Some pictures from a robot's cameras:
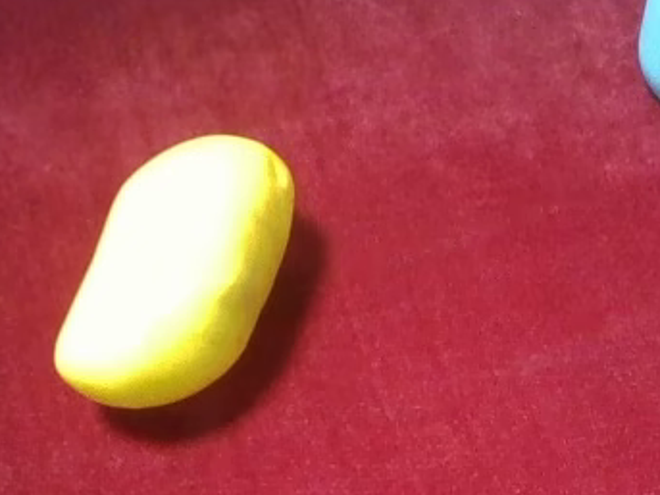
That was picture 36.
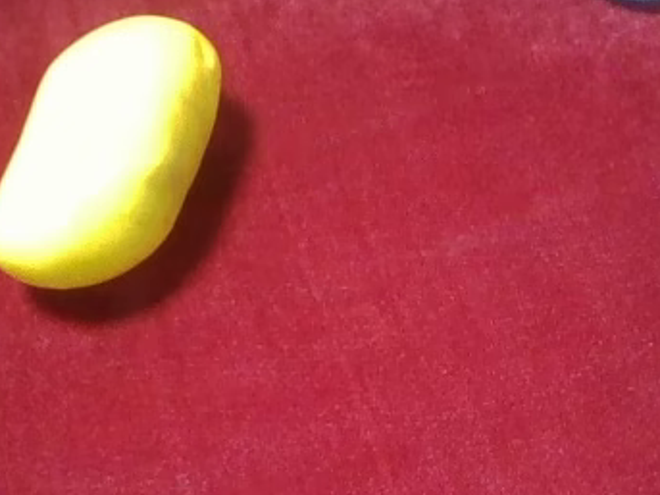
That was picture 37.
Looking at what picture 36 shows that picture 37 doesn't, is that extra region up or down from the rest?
up
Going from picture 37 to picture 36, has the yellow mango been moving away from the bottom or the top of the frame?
the top
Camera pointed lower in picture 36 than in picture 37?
no
